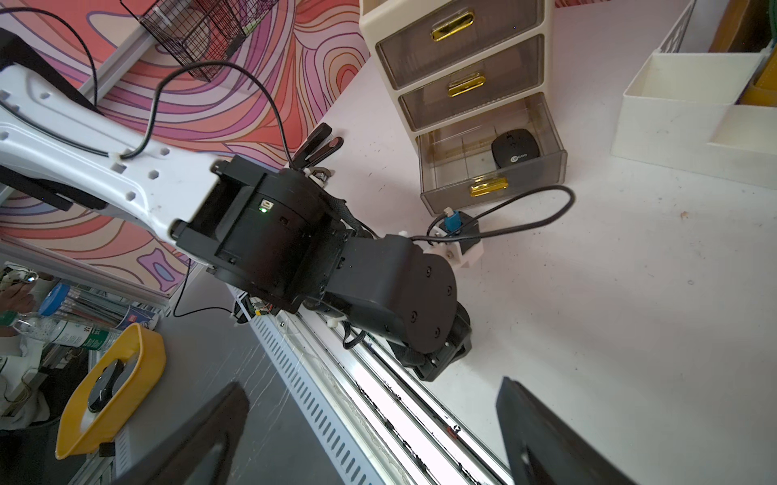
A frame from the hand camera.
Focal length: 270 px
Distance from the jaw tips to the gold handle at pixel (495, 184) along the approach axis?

322 millimeters

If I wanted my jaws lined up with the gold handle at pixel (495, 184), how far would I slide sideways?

right 168 millimeters

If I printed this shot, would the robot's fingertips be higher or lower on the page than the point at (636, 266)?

lower

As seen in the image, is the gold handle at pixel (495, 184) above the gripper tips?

yes

